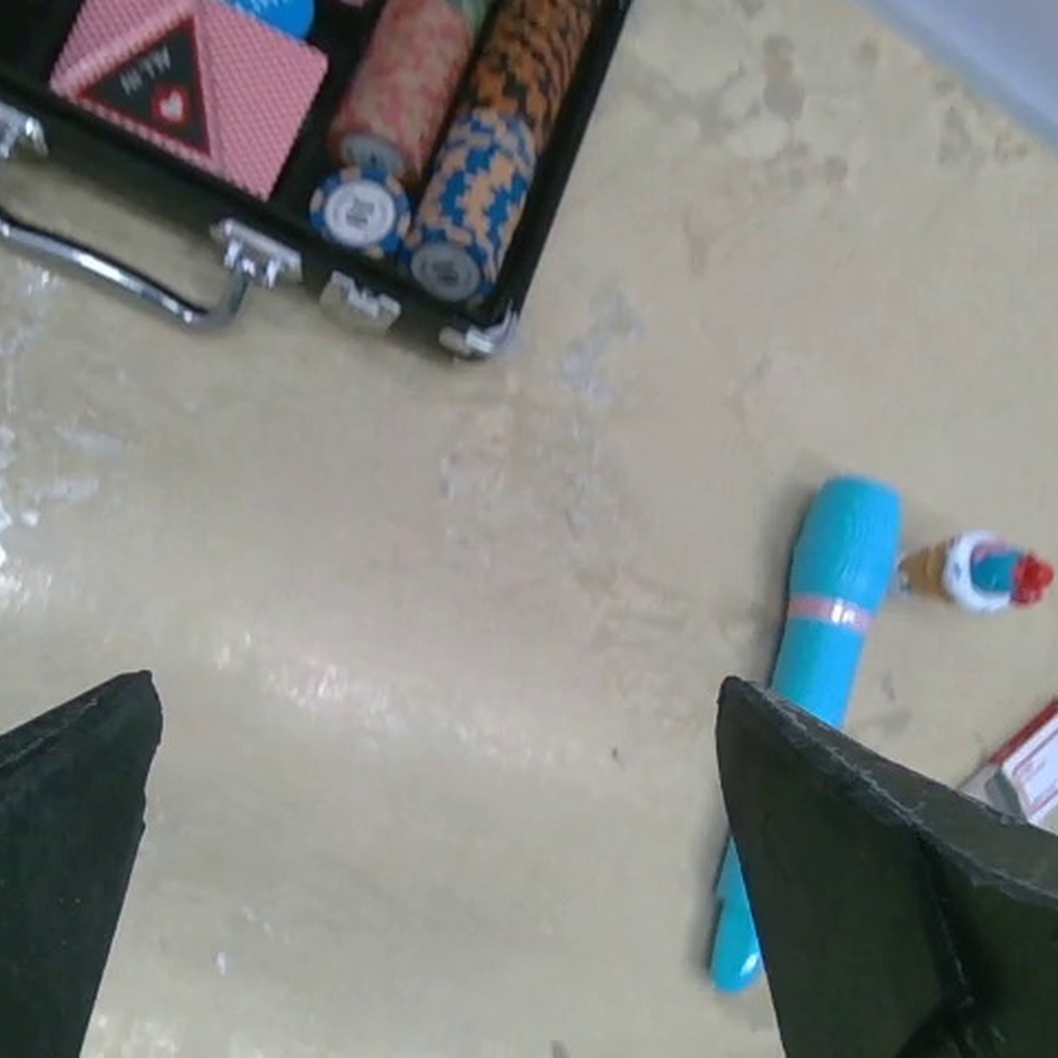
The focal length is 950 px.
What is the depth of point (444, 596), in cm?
39.3
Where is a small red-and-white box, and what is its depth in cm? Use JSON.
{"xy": [1048, 759], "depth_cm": 49.5}
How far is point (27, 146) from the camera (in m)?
0.32
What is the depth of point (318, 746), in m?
0.37
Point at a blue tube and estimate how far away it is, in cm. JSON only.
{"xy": [847, 545], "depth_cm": 42.7}
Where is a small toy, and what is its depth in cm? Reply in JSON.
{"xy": [970, 571], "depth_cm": 43.6}
